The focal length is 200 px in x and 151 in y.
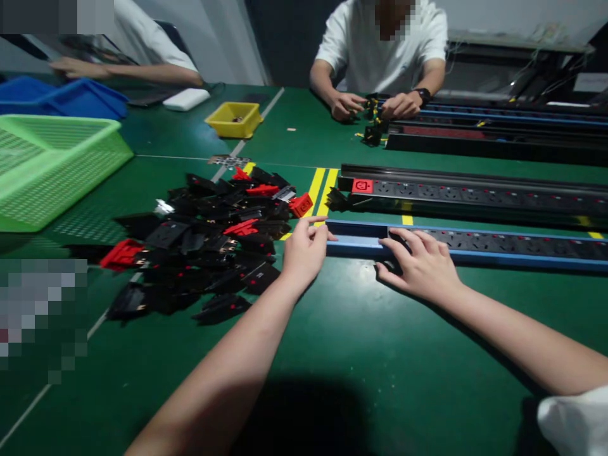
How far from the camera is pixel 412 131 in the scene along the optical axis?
1.486ft

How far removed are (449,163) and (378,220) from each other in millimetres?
302

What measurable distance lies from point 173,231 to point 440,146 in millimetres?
632

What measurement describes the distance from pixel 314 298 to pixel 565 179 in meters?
0.630

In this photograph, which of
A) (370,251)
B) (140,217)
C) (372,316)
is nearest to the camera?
(372,316)

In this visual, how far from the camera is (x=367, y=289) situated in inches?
11.53

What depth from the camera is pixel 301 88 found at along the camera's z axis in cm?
80.9

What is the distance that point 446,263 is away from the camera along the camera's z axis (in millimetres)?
243

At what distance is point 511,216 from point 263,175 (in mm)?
532

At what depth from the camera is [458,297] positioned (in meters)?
0.219

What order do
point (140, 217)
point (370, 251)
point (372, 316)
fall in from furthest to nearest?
point (140, 217), point (370, 251), point (372, 316)

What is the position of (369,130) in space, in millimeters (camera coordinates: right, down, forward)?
(182, -363, 515)

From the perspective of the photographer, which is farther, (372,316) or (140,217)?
(140,217)

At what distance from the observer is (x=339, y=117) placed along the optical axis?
23.53 inches

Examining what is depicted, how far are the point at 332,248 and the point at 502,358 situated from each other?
0.297 m

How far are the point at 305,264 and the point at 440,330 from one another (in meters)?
0.224

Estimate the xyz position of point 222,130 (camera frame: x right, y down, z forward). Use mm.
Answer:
(-212, -355, 596)

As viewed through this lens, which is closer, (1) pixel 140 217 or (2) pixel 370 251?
(2) pixel 370 251

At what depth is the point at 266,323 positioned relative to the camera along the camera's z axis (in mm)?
239

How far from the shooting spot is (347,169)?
1.417 feet

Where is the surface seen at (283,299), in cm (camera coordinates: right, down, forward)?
(-2.2, 11.6, 25.4)

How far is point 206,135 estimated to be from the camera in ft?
2.082
